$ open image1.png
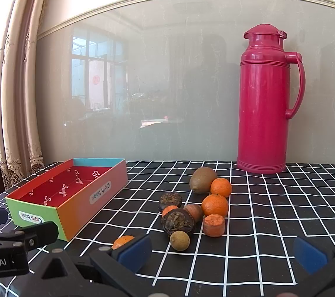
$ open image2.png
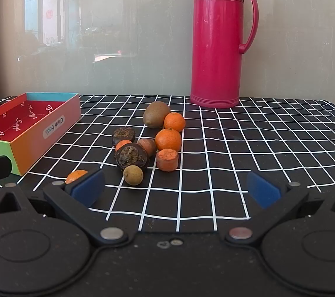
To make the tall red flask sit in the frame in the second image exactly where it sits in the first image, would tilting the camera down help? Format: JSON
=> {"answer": "no"}
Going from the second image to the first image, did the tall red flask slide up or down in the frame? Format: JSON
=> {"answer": "down"}
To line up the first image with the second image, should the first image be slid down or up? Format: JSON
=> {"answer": "up"}
